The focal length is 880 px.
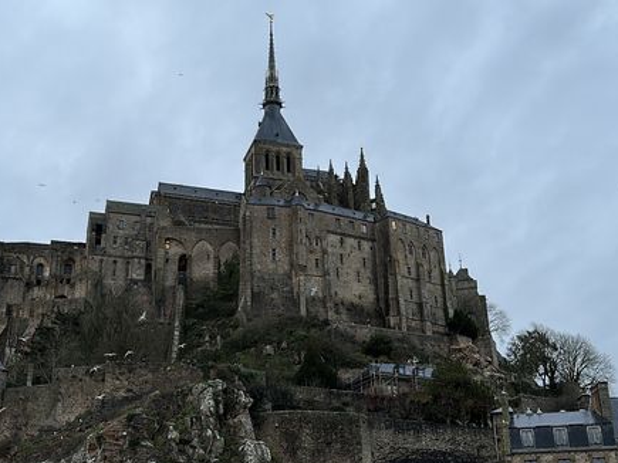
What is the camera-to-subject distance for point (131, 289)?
246ft

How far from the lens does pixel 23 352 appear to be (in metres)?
64.3

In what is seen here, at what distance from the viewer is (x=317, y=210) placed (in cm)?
7595

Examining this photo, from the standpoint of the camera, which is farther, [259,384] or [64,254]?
[64,254]

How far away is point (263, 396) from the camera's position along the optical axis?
150ft

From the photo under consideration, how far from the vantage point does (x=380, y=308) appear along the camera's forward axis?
7426 centimetres

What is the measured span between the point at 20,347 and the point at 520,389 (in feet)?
121

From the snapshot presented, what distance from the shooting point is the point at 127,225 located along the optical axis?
7844cm

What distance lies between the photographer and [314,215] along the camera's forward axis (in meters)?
75.5

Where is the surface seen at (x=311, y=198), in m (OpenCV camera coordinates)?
(0.24, -3.00, 79.86)

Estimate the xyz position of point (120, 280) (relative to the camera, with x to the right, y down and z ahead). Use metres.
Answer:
(-16.24, 4.23, 75.28)

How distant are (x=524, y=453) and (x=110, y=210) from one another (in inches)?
1941

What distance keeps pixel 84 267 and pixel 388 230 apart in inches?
1034

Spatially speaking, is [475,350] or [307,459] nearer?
[307,459]

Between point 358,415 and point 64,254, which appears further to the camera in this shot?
point 64,254

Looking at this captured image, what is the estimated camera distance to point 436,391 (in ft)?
159

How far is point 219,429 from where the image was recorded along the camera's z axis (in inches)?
1659

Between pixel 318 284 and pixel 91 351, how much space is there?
19.7 m

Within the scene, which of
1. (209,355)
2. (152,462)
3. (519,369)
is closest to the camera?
(152,462)

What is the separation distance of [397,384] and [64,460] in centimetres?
2191

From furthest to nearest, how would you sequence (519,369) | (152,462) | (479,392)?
(519,369) → (479,392) → (152,462)

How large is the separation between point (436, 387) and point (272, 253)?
26.7m

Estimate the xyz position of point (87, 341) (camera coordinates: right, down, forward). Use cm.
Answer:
(-1626, 809, 6416)
